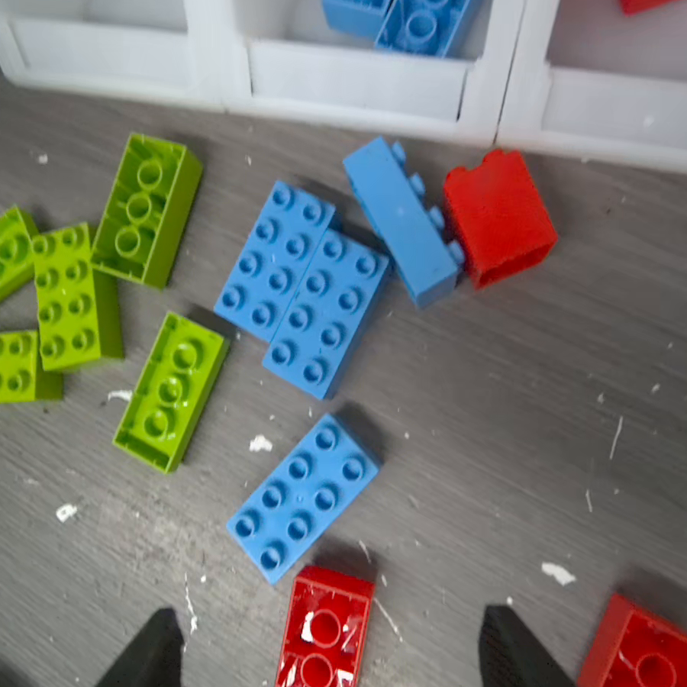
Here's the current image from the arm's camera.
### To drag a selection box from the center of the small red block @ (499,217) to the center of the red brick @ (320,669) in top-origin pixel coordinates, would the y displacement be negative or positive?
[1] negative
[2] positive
2

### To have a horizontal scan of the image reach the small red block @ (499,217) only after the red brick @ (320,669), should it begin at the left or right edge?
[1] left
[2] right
1

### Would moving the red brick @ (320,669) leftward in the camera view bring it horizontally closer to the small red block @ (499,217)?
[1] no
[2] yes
1

